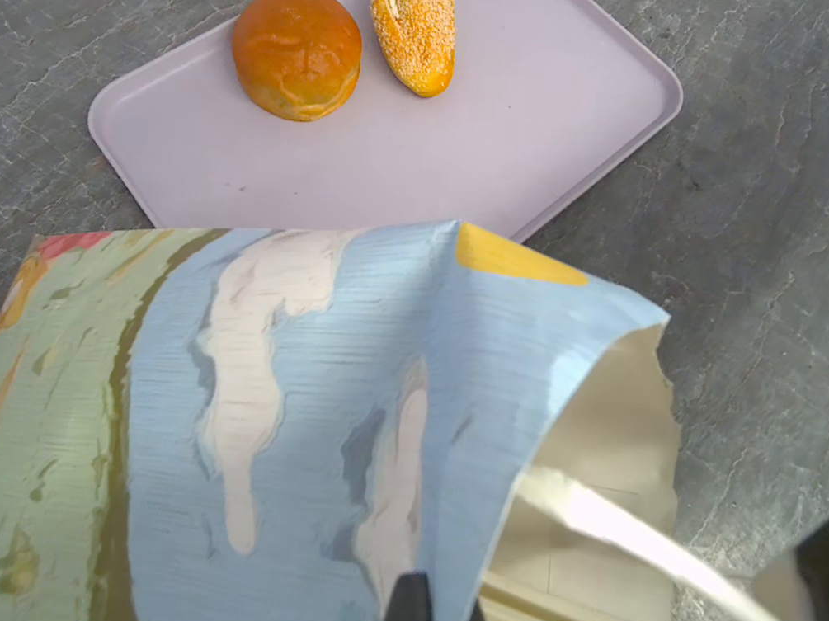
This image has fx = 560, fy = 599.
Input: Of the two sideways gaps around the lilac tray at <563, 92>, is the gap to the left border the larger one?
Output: yes
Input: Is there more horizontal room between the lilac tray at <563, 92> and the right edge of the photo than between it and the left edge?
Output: no
